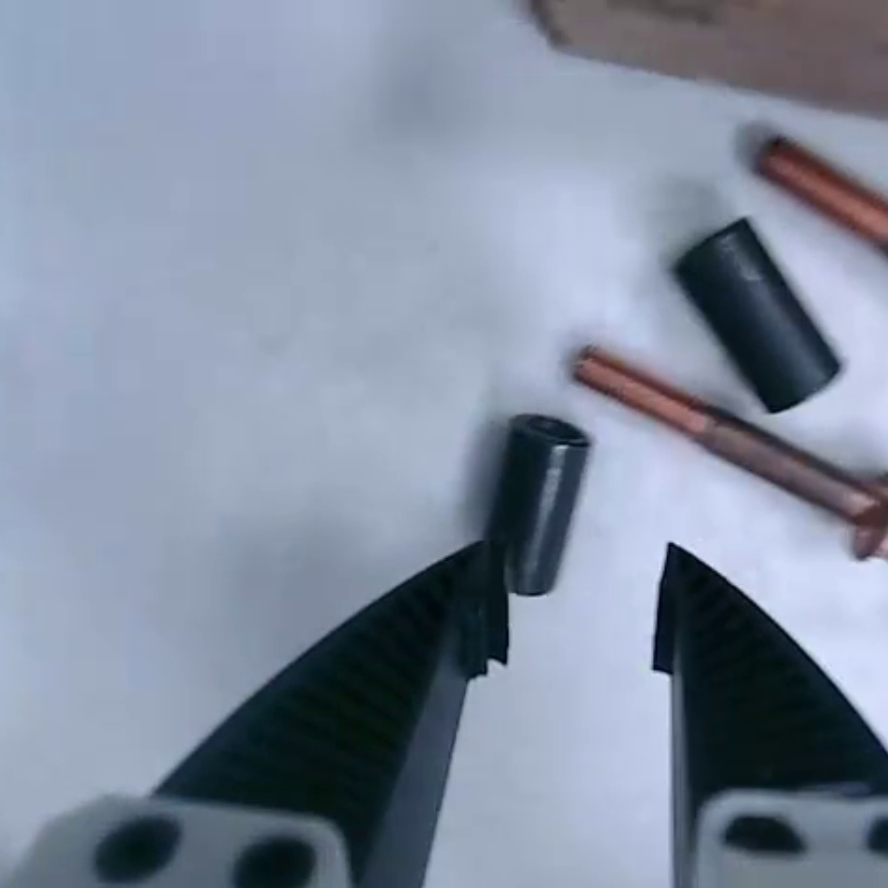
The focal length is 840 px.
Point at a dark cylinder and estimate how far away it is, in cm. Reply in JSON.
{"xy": [543, 460], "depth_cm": 16.2}
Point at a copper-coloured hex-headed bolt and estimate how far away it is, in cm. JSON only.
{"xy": [887, 515], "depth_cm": 15.9}
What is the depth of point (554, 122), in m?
0.162
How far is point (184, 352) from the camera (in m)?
0.181
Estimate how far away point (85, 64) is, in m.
0.168
